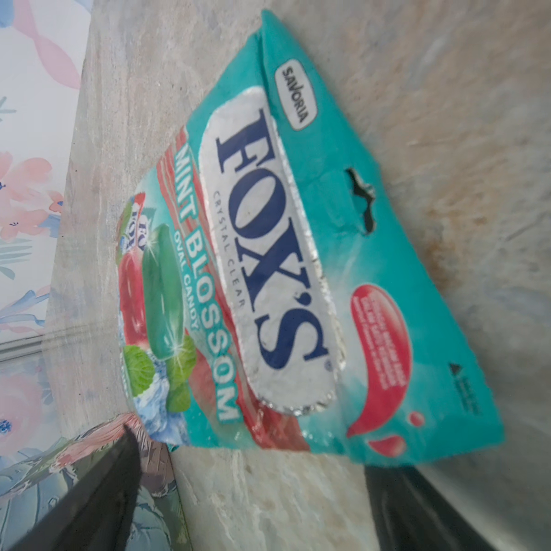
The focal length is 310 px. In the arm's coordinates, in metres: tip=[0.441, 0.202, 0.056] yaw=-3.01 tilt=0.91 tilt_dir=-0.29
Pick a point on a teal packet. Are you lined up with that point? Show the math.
Teal packet: at (293, 339)
Spot straight below the gripper: (249, 452)
Gap right in the image ~ 0.012 m
Gap up in the image ~ 0.036 m
Image right, in the arm's axes = (cos(yaw), sin(yaw)) = (cos(-3.01), sin(-3.01)) = (-0.991, -0.131)
Image up, in the arm's axes = (-sin(yaw), cos(yaw)) = (0.131, -0.991)
Move = gap right * image right + gap up * image up = 0.012 * (-0.991, -0.131) + 0.036 * (0.131, -0.991) = (-0.007, -0.037) m
New position = tip + move = (0.441, 0.202) + (-0.007, -0.037) = (0.434, 0.165) m
Distance to move = sqrt((-0.007)**2 + (-0.037)**2) = 0.038 m
Lined up (within 0.02 m)? 0.038 >= 0.02, so no
